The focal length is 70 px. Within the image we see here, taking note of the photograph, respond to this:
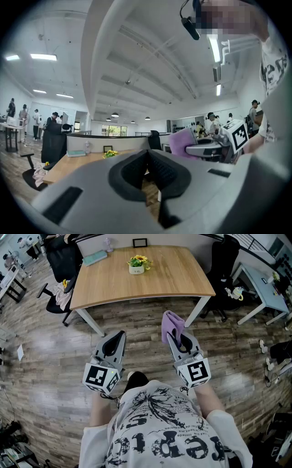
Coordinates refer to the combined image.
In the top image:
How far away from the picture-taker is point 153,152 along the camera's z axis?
9.6 centimetres

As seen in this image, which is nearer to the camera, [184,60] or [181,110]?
[184,60]

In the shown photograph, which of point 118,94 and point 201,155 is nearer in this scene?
point 201,155

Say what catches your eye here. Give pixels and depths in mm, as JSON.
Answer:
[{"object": "potted plant", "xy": [109, 154], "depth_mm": 606}]

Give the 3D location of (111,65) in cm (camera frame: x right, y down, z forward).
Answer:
(-146.8, -209.4, 234.4)

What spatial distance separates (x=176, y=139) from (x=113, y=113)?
485.5 cm

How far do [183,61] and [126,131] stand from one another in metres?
5.926

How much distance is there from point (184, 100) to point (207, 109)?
184.4cm

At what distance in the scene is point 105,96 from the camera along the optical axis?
14.008 ft

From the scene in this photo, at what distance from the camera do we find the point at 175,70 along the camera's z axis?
2335mm

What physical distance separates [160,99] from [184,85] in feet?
7.664

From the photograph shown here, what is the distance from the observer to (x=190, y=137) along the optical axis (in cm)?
18.7

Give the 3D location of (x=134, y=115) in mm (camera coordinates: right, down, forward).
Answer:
(-1173, -21, 6642)

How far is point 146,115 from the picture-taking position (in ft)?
22.482

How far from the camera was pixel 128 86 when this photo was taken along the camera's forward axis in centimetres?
374.5

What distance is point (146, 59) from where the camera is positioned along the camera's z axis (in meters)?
2.110

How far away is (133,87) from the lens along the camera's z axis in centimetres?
393.5

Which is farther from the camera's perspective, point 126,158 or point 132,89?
point 132,89
